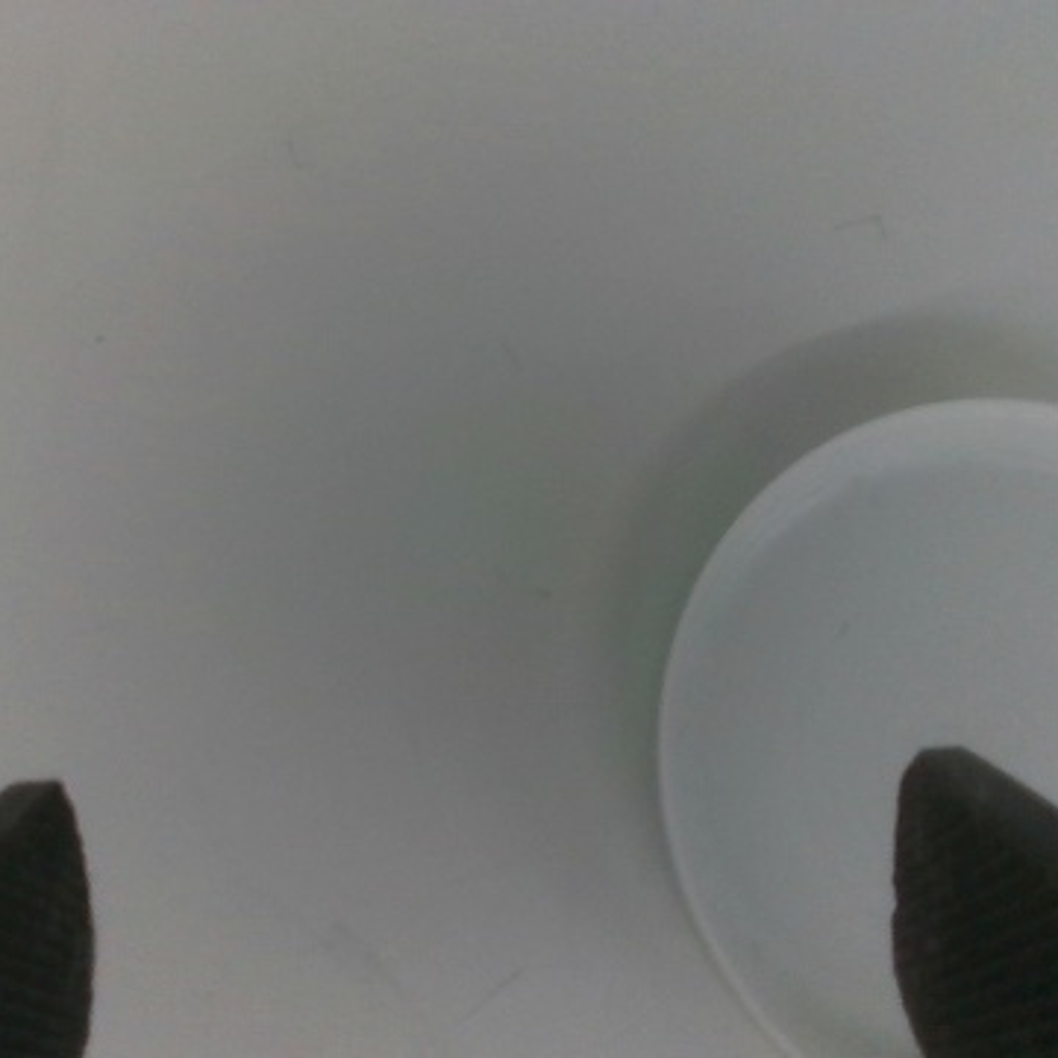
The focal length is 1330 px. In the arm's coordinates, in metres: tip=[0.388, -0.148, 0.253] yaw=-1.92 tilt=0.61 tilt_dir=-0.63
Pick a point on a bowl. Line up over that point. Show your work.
Bowl: at (988, 648)
Spot straight below the gripper: (319, 850)
Gap right in the picture ≈ 0.184 m
Gap up in the picture ≈ 0.049 m
Picture right, in the arm's axes = (cos(yaw), sin(yaw)) = (cos(-1.92), sin(-1.92)) = (-0.342, -0.940)
Picture up, in the arm's axes = (-sin(yaw), cos(yaw)) = (0.940, -0.342)
Move = gap right × picture right + gap up × picture up = 0.184 × (-0.342, -0.940) + 0.049 × (0.940, -0.342) = (-0.017, -0.190) m
Goal = tip + move = (0.388, -0.148) + (-0.017, -0.190) = (0.371, -0.338) m
Distance to move = √((-0.017)² + (-0.190)²) = 0.191 m
Lined up already (within 0.02 m)? 0.191 ≥ 0.02, so no
